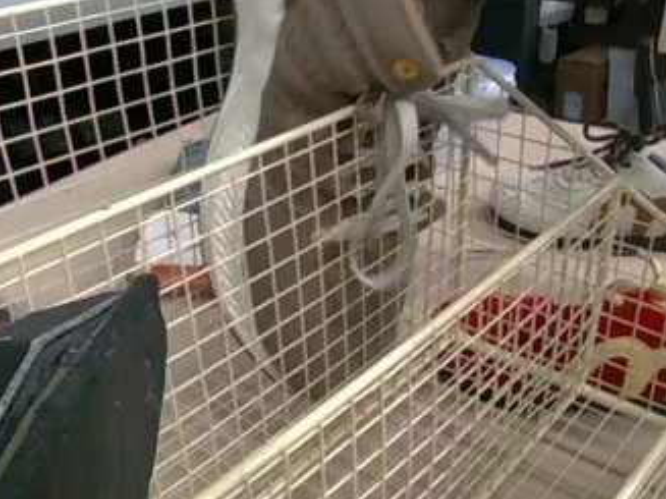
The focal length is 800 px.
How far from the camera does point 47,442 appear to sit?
64mm

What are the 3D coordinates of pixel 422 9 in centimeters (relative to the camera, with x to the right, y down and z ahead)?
(3.0, -8.0, 26.4)

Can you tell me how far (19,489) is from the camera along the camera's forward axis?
2.35 inches

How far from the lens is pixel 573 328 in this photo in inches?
15.33

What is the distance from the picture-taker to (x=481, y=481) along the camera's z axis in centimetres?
36.6

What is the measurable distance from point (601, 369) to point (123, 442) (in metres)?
0.361

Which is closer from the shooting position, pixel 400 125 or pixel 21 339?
pixel 21 339

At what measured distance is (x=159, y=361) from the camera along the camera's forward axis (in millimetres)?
100

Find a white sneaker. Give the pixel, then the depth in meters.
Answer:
[654,174], 0.537 meters

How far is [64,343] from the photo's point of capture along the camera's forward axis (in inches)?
2.92

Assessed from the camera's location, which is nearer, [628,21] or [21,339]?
[21,339]

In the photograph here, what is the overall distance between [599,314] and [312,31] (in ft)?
0.692

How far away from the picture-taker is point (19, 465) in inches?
2.40

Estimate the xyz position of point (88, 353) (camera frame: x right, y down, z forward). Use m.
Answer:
(-0.023, 0.010, 0.075)

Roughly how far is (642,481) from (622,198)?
0.115 meters

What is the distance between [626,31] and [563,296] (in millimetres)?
150

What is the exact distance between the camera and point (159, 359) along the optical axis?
0.100 meters
